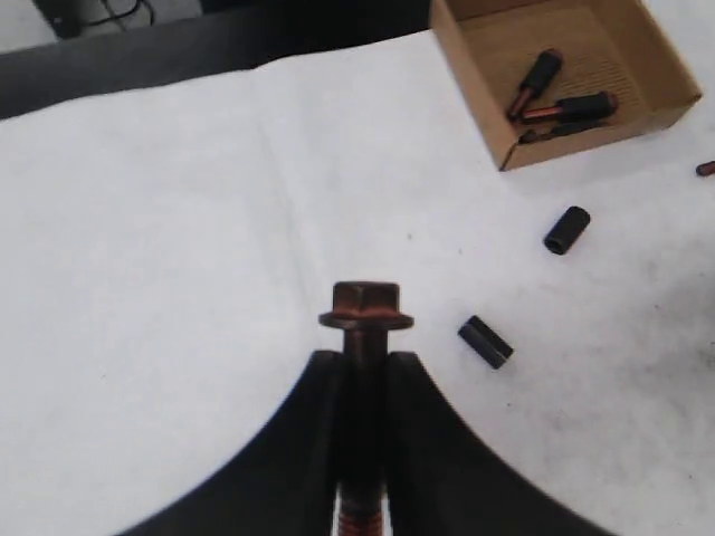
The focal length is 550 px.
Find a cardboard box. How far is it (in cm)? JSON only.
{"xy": [559, 34], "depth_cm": 47.2}
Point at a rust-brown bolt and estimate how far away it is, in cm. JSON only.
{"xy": [365, 314], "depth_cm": 11.7}
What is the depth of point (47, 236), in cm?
38.7
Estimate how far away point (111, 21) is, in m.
1.366
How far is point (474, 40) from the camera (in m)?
0.466
